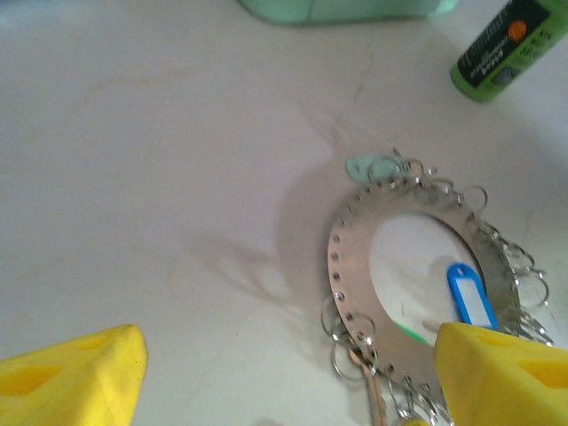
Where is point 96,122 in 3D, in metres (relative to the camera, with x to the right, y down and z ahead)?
(-0.110, -0.053, 0.203)

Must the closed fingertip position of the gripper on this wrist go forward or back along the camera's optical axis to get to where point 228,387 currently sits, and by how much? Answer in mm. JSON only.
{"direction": "forward", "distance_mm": 71}

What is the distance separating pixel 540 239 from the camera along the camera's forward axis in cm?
26.3

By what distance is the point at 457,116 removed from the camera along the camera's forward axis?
298 millimetres

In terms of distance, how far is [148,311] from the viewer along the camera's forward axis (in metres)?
0.169

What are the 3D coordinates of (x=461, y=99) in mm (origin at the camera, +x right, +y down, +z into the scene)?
(159, -101, 310)

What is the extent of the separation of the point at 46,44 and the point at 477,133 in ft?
1.071

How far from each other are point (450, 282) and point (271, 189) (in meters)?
0.129

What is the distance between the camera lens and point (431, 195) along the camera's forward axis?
0.820 feet

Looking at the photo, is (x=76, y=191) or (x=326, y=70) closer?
(x=76, y=191)

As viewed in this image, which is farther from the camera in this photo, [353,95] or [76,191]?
[353,95]

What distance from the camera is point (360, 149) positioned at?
0.251 meters

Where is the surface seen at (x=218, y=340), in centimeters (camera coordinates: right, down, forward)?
(-3.3, 6.3, 17.2)

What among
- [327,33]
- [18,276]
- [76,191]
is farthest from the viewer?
[327,33]

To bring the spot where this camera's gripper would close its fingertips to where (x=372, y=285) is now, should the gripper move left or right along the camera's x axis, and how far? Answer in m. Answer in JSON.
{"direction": "right", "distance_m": 0.050}

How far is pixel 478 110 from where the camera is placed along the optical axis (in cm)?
31.0

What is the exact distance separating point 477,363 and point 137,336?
0.082 m

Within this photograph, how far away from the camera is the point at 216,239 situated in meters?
0.194

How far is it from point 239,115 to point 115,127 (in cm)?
7.6

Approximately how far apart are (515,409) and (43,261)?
18.8 centimetres

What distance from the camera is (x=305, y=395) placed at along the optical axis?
6.79 inches

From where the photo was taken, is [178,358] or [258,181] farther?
[258,181]

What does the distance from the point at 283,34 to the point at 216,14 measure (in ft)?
0.179

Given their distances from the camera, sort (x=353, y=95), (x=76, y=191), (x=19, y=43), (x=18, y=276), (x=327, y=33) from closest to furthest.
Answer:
(x=18, y=276) → (x=76, y=191) → (x=19, y=43) → (x=353, y=95) → (x=327, y=33)

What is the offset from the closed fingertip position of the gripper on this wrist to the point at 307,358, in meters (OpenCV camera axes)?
(0.010, 0.041, 0.087)

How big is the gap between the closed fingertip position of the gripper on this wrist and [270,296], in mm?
96

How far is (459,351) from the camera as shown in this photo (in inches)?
3.22
